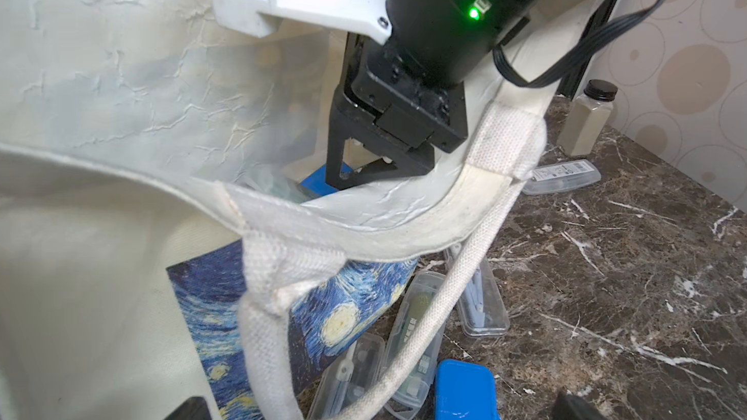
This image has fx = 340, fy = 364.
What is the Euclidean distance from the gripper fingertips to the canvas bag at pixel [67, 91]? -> I estimate 9.0 in.
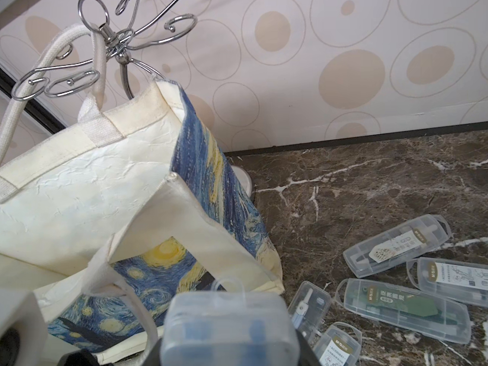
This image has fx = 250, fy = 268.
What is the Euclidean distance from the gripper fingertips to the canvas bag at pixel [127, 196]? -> I estimate 11.9 in.
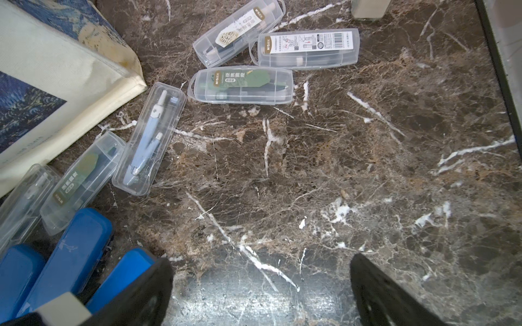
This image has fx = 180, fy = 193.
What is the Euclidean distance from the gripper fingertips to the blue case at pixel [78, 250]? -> I estimate 9.9 in.
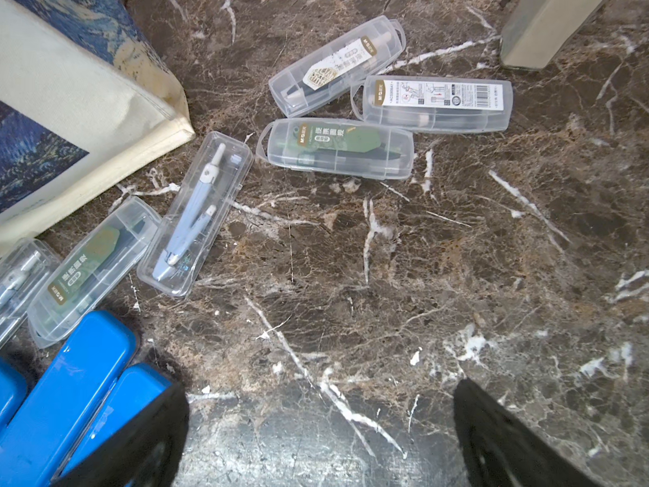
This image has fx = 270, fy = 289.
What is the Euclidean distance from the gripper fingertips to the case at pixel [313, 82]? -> I estimate 9.5 in.
